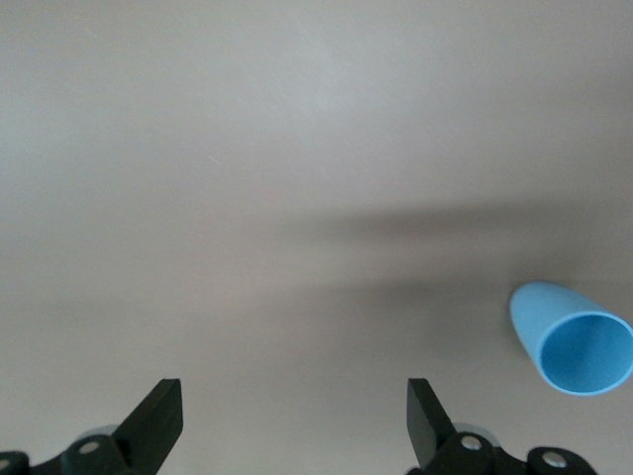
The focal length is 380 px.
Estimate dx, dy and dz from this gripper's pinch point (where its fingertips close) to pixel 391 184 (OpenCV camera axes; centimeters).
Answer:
(8.4, -12.1, 23.0)

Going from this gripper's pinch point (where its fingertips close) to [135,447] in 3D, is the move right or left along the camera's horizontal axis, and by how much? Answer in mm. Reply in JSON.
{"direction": "left", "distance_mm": 45}

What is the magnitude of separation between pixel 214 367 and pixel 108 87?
1.119 feet

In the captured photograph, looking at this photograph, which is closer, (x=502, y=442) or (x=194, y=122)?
(x=194, y=122)

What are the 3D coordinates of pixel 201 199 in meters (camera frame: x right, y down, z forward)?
(-0.130, -0.047, 0.422)

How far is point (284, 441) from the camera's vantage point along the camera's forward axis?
19.50 inches

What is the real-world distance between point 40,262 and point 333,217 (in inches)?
14.44

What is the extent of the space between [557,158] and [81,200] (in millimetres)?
510

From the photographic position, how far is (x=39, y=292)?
0.478m

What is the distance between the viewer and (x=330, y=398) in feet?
1.545

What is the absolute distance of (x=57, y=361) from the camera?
1.654 ft

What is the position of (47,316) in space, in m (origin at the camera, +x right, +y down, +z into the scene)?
(-0.348, 0.095, 0.487)

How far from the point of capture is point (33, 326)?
49.3 centimetres

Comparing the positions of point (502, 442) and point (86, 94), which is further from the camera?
point (502, 442)

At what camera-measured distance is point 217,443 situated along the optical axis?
1.669 feet

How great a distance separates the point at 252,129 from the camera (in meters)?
0.394

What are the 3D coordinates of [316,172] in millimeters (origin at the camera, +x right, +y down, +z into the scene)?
(-3, -72, 399)

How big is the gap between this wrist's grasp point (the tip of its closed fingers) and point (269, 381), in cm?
33.3

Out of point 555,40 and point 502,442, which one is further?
point 502,442

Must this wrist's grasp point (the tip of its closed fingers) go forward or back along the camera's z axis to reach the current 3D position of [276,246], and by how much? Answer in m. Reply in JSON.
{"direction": "forward", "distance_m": 0.262}

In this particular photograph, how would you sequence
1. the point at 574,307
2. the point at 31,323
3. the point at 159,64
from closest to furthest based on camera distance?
the point at 574,307, the point at 159,64, the point at 31,323

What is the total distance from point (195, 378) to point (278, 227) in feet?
0.757

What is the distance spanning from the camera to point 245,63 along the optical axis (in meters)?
0.377

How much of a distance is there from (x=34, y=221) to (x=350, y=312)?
390mm

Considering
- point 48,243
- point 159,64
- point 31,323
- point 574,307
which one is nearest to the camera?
point 574,307

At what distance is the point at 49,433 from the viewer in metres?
0.541

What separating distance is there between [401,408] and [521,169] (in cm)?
30.4
